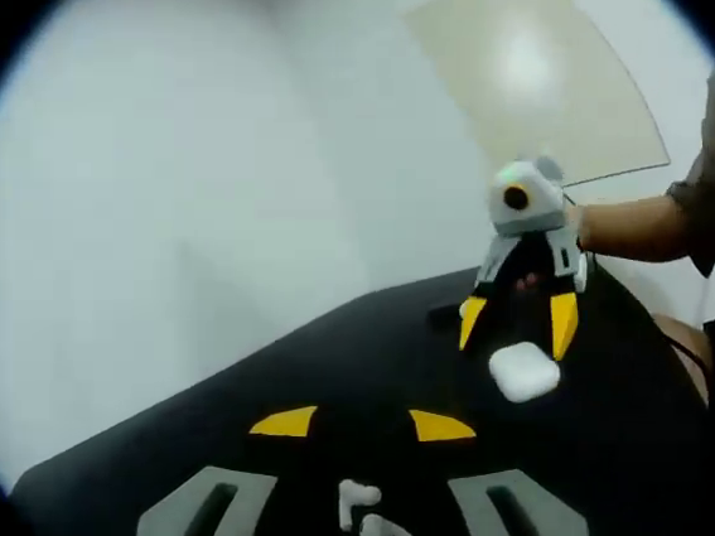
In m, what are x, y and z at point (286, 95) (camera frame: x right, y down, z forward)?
(-0.277, -0.680, 0.859)

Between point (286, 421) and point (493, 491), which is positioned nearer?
point (493, 491)

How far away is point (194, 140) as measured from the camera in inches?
21.80

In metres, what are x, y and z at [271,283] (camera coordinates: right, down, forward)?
(-0.224, 0.037, 0.674)

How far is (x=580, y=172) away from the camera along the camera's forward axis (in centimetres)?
47.4

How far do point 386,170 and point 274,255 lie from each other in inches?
17.12

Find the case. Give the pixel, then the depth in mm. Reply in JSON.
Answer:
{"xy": [523, 371], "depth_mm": 141}

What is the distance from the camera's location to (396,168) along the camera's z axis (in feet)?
2.605

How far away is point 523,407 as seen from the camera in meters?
0.125

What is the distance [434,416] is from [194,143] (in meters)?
0.762

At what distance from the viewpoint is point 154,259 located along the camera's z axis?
17.47 inches

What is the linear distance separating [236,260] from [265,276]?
91 millimetres

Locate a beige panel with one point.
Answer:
(545, 78)

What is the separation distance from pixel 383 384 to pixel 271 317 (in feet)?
1.580

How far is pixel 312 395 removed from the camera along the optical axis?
258 mm

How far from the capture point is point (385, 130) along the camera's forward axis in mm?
780

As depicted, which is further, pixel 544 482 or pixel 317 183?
pixel 317 183

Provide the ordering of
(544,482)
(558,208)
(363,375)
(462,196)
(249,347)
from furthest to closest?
1. (462,196)
2. (249,347)
3. (363,375)
4. (558,208)
5. (544,482)

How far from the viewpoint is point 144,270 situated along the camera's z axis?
16.57 inches

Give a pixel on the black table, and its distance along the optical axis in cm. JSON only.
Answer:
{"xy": [331, 356], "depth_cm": 37.1}
